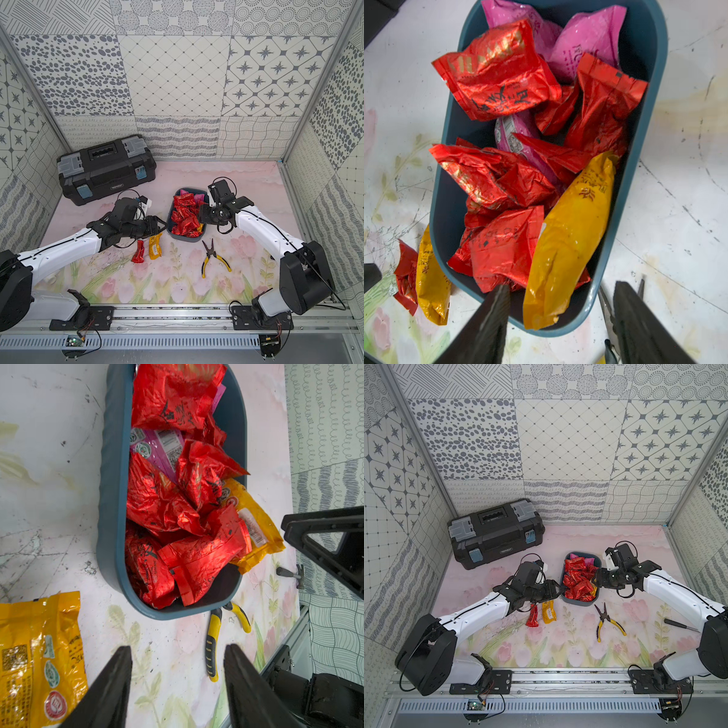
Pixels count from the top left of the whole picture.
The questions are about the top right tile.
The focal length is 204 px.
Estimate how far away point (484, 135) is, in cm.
21.4
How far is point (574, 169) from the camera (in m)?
0.158
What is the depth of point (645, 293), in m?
0.191
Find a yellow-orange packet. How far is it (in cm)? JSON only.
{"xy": [567, 240], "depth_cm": 11.4}
